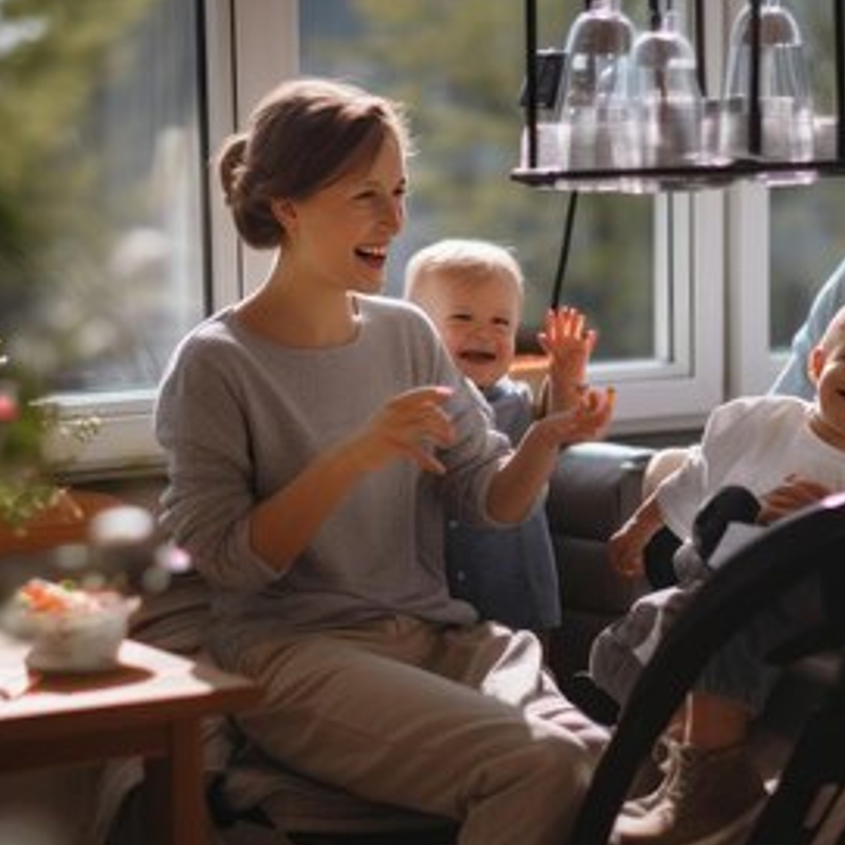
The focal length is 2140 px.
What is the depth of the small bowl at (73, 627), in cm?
208.6
